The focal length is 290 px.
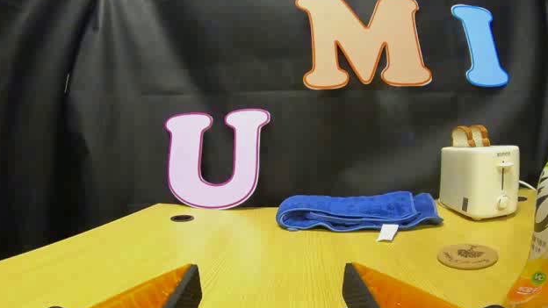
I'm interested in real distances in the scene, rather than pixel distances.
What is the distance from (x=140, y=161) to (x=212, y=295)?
74.5cm

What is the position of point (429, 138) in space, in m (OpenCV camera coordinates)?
(0.503, -0.054, 0.808)

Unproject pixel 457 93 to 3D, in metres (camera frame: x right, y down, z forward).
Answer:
(0.630, -0.229, 0.793)

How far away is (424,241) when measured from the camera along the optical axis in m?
0.431

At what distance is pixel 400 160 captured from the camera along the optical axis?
0.823 m

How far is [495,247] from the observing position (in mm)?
335

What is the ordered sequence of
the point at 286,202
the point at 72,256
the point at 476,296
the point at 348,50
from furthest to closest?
1. the point at 348,50
2. the point at 286,202
3. the point at 72,256
4. the point at 476,296

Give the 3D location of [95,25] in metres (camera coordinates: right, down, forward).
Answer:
(-0.749, -0.599, 0.884)

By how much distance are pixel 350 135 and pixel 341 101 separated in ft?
0.402

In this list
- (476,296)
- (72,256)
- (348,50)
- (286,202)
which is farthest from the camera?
(348,50)

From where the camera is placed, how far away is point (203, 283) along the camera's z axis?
12.36 inches

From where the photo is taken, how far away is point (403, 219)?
1.703ft

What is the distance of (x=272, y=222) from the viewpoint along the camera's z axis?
0.646 metres

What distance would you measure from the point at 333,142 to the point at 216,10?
0.660 m

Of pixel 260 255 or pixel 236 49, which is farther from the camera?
pixel 236 49

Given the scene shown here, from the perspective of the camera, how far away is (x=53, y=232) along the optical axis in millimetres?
701

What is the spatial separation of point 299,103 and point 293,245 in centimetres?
51.4

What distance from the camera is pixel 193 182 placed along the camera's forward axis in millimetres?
859

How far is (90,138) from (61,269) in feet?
2.314

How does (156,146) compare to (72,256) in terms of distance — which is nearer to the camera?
(72,256)

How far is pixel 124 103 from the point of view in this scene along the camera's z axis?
904 millimetres

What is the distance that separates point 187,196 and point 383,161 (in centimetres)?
62.6

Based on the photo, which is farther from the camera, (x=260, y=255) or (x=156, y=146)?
(x=156, y=146)
